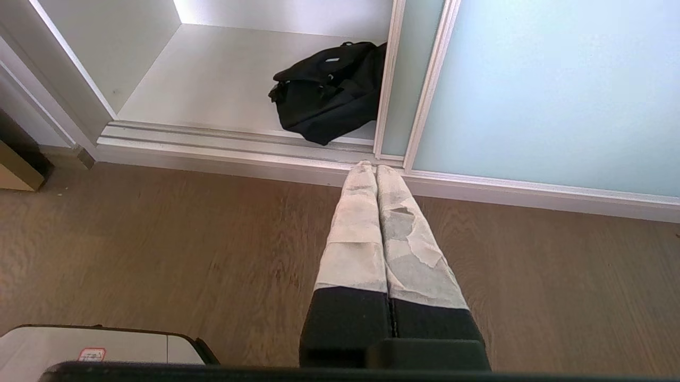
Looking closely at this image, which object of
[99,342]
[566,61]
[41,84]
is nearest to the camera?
[99,342]

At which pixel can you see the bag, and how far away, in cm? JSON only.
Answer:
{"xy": [329, 90], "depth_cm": 80.5}

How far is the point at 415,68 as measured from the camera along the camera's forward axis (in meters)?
0.66

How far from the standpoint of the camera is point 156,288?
0.75 meters

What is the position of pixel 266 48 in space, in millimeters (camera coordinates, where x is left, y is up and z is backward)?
(249, 470, -1120)

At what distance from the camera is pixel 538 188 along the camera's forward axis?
0.84m

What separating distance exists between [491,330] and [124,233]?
0.88m

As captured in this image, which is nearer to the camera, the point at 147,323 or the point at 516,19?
the point at 516,19

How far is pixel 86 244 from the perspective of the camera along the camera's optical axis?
80.2cm

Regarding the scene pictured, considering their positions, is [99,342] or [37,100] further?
[37,100]

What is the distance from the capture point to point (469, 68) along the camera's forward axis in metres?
0.61

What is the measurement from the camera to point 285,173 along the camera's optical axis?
90.8 centimetres

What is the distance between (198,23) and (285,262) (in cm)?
92.0

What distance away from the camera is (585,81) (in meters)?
0.60

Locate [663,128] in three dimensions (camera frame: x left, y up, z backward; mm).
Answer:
(-635, 126, -672)

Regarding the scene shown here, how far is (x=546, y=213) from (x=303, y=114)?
2.236 ft

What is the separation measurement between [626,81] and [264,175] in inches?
31.28

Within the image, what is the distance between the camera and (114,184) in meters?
0.90
